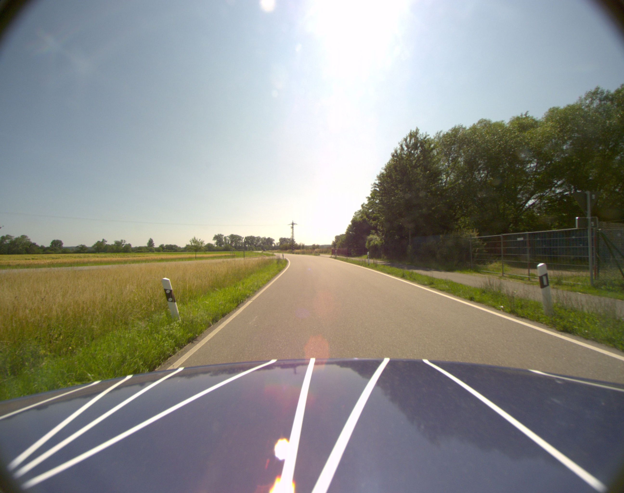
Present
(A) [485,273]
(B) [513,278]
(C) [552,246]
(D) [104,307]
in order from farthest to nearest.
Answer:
(C) [552,246]
(A) [485,273]
(B) [513,278]
(D) [104,307]

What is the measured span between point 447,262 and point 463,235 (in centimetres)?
243

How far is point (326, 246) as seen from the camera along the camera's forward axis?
50.7 meters

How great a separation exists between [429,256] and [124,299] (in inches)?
748

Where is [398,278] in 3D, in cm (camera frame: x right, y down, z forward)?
(421, 145, 1079)

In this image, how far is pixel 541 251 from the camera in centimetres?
2110

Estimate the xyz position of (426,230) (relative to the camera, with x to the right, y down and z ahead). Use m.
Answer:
(12.85, -2.13, 24.90)

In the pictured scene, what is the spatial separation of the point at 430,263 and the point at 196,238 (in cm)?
3872

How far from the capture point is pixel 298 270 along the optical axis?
53.4ft

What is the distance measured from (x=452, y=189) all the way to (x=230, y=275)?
70.1 feet

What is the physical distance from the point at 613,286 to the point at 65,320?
13488 millimetres

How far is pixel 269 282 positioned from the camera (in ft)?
35.1

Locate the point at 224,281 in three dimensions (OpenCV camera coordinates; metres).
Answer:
(-4.08, 1.46, 10.03)

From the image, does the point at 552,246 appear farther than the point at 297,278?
Yes

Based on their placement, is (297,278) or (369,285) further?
(297,278)

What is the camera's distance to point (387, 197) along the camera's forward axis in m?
22.6

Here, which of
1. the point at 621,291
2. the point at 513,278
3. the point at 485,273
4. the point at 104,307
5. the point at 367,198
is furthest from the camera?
the point at 367,198

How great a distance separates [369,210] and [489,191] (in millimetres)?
21960

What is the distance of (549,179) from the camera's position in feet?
74.6

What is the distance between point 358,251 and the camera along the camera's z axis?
34.6 meters

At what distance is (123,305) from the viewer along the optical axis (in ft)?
17.3

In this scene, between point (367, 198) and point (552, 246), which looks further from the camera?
point (367, 198)

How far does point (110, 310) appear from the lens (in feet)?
15.5
